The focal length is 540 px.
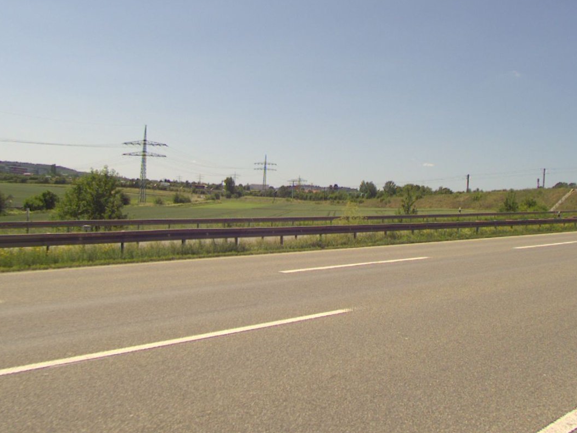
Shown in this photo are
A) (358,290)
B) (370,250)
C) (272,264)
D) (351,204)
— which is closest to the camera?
(358,290)

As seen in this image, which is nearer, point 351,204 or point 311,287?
point 311,287

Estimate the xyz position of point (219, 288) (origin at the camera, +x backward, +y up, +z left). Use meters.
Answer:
(-9.60, -1.22, 1.22)

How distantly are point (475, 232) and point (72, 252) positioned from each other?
19618mm

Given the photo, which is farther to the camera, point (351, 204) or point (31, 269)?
point (351, 204)

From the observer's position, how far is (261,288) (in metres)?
9.69

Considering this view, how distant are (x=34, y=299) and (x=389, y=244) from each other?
14.7 meters

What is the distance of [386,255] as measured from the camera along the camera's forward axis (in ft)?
53.7

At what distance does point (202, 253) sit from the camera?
16.2 metres

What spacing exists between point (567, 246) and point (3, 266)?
61.1 ft

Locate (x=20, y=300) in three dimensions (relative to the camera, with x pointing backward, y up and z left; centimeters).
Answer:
(-828, -125, 415)

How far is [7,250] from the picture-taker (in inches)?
505

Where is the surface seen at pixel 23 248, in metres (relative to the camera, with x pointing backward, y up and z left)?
(-12.89, -0.73, 6.40)

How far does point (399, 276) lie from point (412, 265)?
7.69 feet

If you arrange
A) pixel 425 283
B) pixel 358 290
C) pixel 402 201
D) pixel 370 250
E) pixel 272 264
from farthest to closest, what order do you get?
pixel 402 201 → pixel 370 250 → pixel 272 264 → pixel 425 283 → pixel 358 290

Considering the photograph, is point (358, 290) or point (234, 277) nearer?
point (358, 290)

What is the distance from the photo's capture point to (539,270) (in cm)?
1290

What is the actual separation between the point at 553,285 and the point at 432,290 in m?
2.59

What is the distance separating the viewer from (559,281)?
1105 cm

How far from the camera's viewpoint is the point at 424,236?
2358 centimetres

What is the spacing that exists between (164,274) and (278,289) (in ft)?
10.5

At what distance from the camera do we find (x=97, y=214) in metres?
32.9

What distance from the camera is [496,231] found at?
1128 inches
